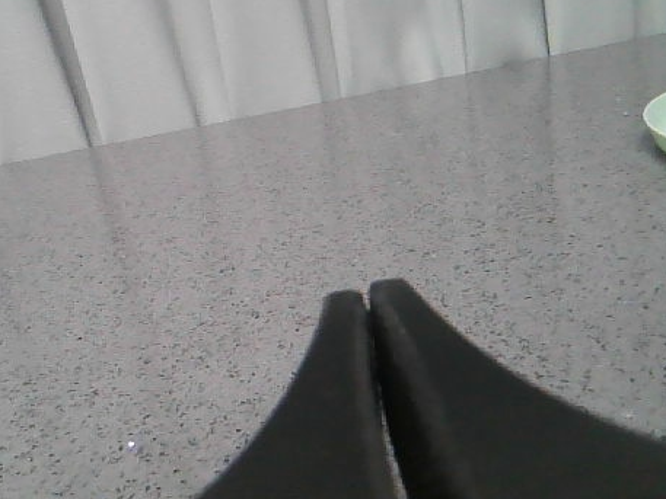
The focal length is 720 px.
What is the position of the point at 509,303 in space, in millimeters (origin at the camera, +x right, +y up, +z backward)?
(81, -25, -338)

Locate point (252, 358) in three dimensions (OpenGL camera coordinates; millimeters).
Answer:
(-36, -49, -328)

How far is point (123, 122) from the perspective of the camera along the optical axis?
0.701 meters

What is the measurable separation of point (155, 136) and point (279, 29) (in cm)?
16.3

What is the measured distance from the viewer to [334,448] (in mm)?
69

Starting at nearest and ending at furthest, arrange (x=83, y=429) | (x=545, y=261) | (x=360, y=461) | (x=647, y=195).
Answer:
(x=360, y=461) → (x=83, y=429) → (x=545, y=261) → (x=647, y=195)

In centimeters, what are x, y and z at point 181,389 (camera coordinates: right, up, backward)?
(-6.6, -6.0, -31.5)

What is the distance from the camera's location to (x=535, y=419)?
2.82 inches

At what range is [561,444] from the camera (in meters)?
0.066

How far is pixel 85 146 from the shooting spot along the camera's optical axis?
70.3 cm

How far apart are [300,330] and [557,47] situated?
1.786 ft

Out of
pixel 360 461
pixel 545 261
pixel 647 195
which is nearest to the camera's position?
pixel 360 461

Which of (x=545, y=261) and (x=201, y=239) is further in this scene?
(x=201, y=239)

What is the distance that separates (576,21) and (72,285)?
0.582 meters

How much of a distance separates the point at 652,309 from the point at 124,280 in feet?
0.914

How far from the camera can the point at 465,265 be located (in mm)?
377

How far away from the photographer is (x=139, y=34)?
674mm

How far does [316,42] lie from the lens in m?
0.716

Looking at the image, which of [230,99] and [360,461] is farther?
[230,99]

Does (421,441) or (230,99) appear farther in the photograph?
(230,99)

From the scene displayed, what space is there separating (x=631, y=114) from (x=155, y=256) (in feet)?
1.230

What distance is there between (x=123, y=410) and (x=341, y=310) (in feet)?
0.754

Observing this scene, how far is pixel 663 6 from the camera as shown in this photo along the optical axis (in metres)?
0.759
